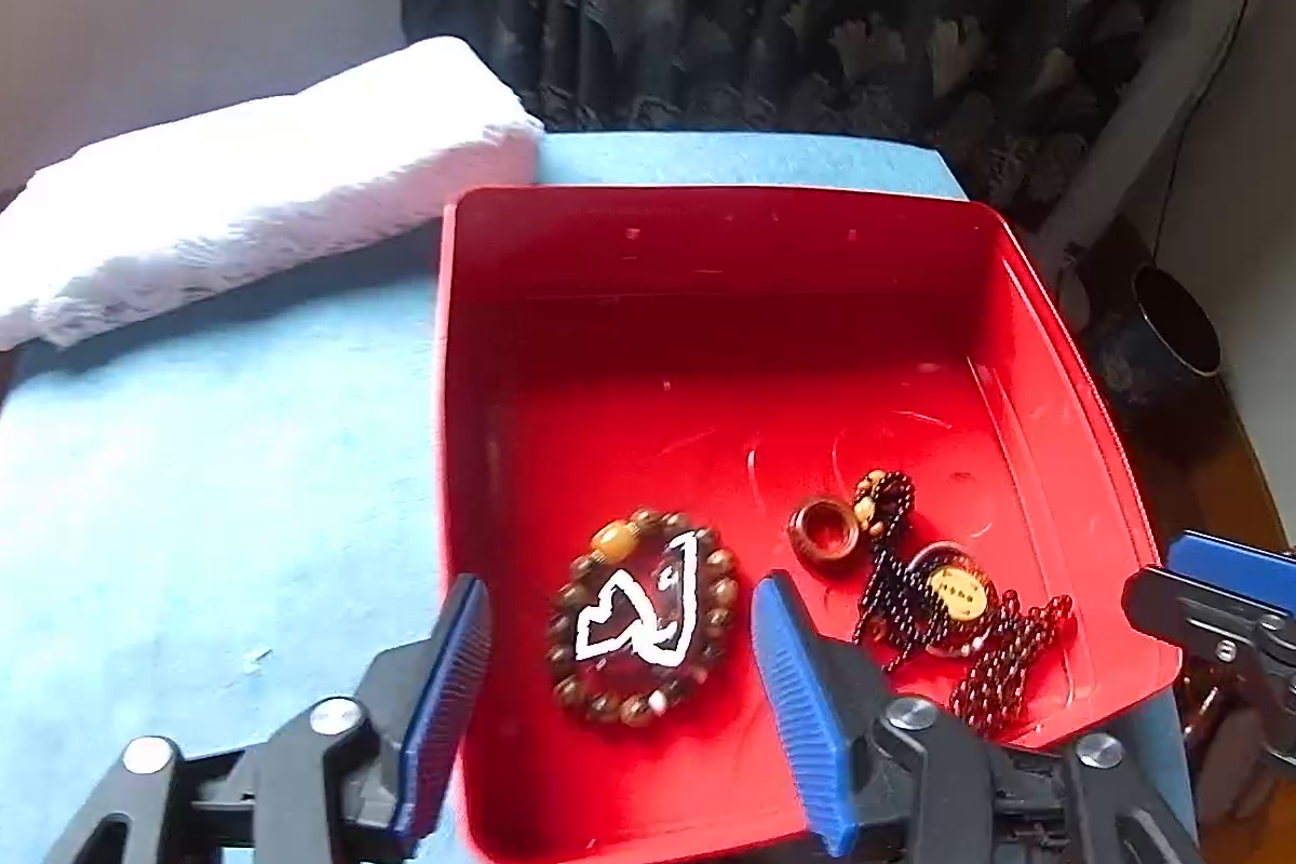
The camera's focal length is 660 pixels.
width of the charm at (642, 619)?
A) 6 centimeters B) 3 centimeters
A
Which of the two, the red tray or the blue cloth, is further from the camera?
A) the blue cloth B) the red tray
B
